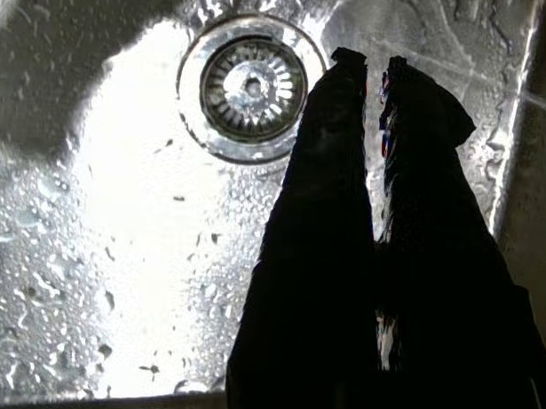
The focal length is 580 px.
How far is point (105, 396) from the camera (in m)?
0.49
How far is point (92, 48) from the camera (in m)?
0.43
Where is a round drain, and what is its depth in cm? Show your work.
Pixel: (253, 60)
Edges: (216, 155), (272, 18)
Span in the image = √((272 - 216)² + (155 - 18)²) = 148 px
Physical span ≈ 11.9 cm
Depth = focal length × physical span / span in the image = 580 × 11.9 / 148 = 46.6 cm
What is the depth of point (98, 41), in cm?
42.9
